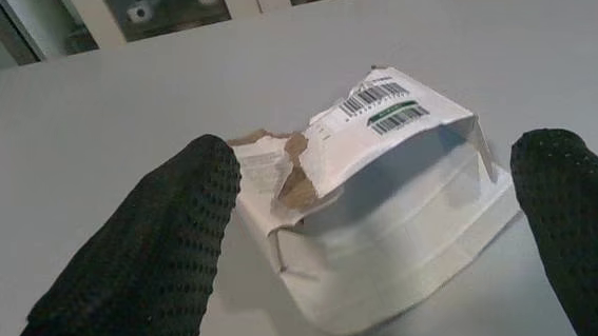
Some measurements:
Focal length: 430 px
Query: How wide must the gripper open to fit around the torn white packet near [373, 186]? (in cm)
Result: 10.3 centimeters.
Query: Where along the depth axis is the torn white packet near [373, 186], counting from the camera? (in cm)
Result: 17.4 centimeters.
